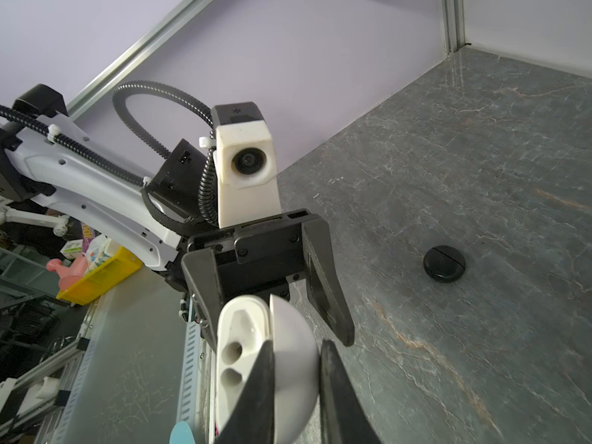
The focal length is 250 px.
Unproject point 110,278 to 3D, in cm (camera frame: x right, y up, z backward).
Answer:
(-57.9, -16.3, -78.1)

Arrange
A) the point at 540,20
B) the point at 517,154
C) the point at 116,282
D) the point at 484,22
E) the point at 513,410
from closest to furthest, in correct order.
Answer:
the point at 513,410
the point at 517,154
the point at 540,20
the point at 484,22
the point at 116,282

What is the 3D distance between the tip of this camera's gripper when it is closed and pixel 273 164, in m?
0.102

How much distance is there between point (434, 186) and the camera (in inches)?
16.81

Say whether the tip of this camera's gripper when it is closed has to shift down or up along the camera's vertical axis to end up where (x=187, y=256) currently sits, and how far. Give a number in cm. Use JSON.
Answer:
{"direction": "up", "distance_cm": 2.6}

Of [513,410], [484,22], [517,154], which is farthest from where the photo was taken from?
[484,22]

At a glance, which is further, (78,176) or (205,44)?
(205,44)

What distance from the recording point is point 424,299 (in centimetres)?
34.1

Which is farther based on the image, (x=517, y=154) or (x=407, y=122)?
(x=407, y=122)

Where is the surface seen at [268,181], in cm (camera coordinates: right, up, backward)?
(-1.8, 2.5, -16.3)

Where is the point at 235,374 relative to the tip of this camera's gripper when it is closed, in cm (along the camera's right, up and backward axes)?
(-2.2, -0.8, -0.2)

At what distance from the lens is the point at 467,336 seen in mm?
297

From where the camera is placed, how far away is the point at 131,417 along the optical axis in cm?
48.6

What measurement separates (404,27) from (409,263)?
552 millimetres

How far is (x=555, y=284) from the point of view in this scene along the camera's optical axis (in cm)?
28.2

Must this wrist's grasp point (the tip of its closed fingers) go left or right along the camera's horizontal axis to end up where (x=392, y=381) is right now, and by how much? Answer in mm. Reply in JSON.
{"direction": "right", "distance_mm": 119}

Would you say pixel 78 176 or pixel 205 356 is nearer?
pixel 78 176

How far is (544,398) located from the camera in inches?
9.55

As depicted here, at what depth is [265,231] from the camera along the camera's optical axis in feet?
0.595

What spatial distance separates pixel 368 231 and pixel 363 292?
4.12 inches

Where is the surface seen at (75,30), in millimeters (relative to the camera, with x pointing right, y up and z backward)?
(-433, 352, -475)

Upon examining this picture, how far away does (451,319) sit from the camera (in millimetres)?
314

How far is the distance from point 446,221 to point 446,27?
20.76 inches

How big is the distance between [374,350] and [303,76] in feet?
1.873

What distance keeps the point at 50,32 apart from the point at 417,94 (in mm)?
776

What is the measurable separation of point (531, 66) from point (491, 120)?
0.145 metres

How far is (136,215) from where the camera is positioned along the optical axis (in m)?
0.288
